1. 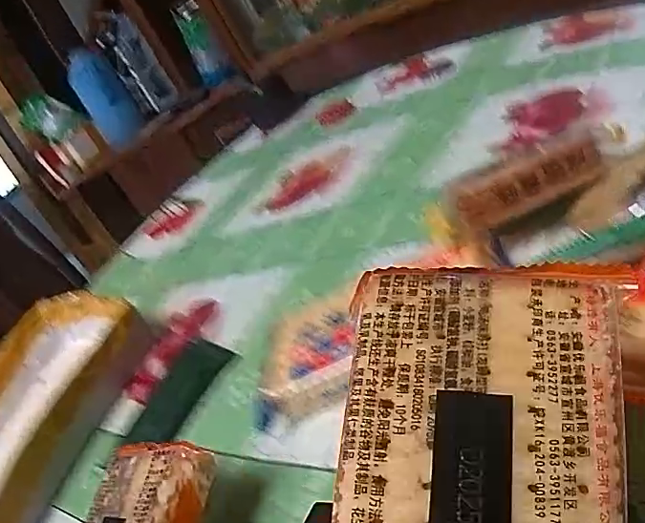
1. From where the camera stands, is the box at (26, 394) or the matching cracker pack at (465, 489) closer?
the matching cracker pack
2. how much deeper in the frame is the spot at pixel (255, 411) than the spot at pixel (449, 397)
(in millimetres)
approx. 163 millimeters
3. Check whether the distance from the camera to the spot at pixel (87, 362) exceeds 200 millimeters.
yes
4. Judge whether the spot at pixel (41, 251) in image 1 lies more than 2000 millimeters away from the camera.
no
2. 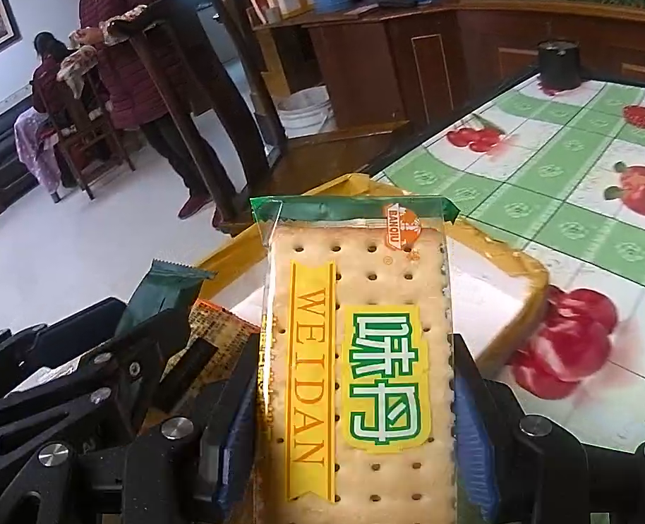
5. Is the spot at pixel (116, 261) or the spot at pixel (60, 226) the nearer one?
the spot at pixel (116, 261)
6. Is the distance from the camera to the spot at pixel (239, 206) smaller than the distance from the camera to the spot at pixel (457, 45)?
yes
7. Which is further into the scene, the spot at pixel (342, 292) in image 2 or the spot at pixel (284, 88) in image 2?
the spot at pixel (284, 88) in image 2
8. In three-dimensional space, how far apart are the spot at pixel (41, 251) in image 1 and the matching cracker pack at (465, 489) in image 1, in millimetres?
approx. 1381 millimeters
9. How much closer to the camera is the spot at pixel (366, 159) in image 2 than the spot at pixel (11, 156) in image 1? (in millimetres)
1163 millimeters
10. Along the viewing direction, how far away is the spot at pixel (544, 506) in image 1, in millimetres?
approx. 90 millimeters
